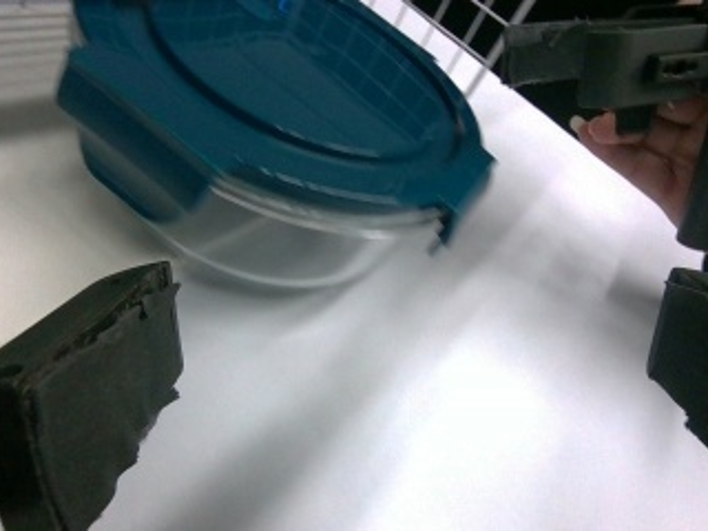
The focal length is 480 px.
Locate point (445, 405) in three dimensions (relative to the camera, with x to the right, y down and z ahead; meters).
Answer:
(0.040, 0.061, 0.207)

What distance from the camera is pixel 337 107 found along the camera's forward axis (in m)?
0.19

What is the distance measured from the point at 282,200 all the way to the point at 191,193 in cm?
2.6

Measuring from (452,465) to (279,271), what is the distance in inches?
4.26

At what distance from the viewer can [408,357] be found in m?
0.22

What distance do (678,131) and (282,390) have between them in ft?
0.81

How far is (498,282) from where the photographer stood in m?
0.28

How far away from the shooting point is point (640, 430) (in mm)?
250

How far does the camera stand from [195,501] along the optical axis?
0.481 ft

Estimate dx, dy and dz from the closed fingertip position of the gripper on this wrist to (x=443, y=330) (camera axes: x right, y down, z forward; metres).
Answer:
(0.031, 0.025, 0.122)

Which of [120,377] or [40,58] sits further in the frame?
[40,58]

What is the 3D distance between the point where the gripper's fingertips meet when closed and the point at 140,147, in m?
0.09

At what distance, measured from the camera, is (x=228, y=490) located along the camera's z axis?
0.15 m

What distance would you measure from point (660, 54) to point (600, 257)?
0.22 m

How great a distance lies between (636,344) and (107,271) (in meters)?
0.30

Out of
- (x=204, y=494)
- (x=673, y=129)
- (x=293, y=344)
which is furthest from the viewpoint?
(x=673, y=129)

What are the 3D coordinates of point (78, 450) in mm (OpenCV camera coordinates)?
(-35, 23, 61)

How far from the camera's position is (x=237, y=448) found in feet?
0.53

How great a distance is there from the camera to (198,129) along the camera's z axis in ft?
0.46

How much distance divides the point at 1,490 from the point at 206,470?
0.10 metres

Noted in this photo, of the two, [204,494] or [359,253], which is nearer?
[204,494]

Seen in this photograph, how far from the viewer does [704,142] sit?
0.24 metres

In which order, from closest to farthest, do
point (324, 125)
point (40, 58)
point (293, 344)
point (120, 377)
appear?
point (120, 377), point (324, 125), point (293, 344), point (40, 58)

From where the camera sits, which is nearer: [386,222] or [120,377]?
[120,377]

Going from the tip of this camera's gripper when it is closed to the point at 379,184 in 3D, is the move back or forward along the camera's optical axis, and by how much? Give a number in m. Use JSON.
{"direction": "forward", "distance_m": 0.049}

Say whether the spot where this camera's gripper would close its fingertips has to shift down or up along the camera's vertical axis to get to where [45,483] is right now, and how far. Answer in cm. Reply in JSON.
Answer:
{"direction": "down", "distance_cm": 1.8}

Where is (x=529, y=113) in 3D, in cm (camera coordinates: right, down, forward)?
(17.8, -15.3, 47.8)
